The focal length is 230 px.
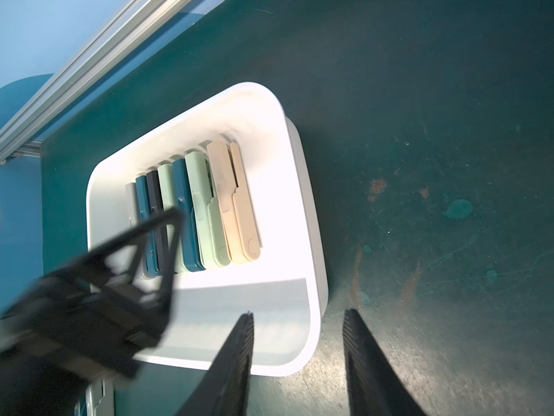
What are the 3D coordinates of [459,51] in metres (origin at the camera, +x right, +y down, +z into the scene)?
(0.161, -0.128, 0.193)

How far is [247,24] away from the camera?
308 millimetres

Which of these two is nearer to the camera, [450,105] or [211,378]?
[211,378]

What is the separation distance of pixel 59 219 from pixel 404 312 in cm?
74.3

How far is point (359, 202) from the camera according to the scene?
235 millimetres

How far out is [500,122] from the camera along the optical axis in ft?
0.591

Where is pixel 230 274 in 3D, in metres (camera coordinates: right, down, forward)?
(-0.061, 0.081, 0.312)

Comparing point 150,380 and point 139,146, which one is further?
point 150,380

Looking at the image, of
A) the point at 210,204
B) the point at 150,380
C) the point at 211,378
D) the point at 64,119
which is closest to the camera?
the point at 211,378

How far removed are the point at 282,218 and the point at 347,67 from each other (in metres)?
0.170

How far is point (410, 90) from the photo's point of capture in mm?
212

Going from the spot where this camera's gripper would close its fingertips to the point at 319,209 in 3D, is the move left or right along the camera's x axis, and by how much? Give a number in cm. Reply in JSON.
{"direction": "right", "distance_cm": 3.8}

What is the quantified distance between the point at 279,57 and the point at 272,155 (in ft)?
0.376

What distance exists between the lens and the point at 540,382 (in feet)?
0.554

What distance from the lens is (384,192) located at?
224mm

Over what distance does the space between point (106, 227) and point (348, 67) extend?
399 millimetres

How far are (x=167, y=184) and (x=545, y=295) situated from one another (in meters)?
0.393

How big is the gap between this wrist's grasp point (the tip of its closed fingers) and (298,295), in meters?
0.172

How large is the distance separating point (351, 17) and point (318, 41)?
39 mm

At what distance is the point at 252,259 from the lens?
270 millimetres

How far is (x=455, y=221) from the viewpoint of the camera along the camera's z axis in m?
0.195

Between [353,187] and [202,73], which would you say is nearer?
[353,187]

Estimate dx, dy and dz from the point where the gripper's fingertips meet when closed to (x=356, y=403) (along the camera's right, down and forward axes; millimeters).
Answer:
(15, 8, -23)

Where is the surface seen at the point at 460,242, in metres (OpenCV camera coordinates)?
(0.158, 0.027, 0.193)

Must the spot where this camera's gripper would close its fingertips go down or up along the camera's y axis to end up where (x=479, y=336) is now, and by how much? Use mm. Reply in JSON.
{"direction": "down", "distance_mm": 50}

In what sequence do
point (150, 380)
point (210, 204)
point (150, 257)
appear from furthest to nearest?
1. point (150, 380)
2. point (150, 257)
3. point (210, 204)

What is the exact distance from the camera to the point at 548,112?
0.166 m
